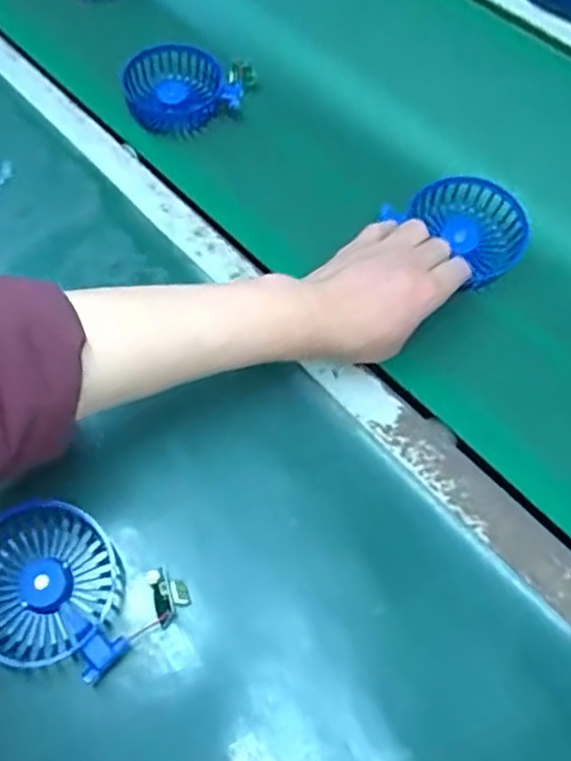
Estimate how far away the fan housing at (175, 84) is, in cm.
58.8
